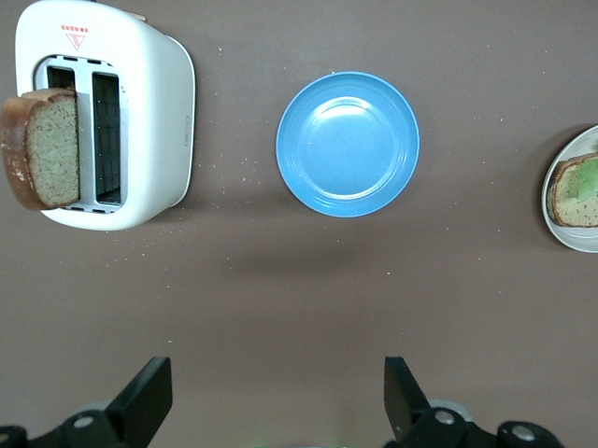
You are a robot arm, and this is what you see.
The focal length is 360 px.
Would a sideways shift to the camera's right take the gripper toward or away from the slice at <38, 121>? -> away from
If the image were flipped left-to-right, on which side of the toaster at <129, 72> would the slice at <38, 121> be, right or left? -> right
